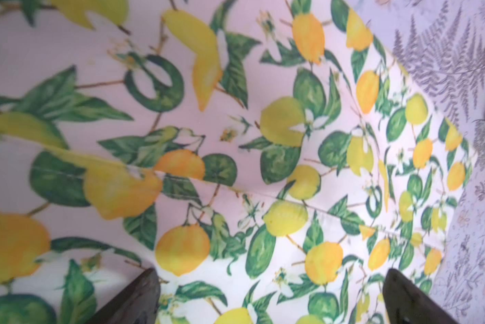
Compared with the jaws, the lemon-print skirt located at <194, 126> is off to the left.
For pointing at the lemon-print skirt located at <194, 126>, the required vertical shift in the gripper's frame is up.
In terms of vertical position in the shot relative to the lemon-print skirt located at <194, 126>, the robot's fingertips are further down.
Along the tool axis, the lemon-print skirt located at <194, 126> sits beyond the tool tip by 2.6 cm.
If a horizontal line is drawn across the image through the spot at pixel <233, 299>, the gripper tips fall above it.
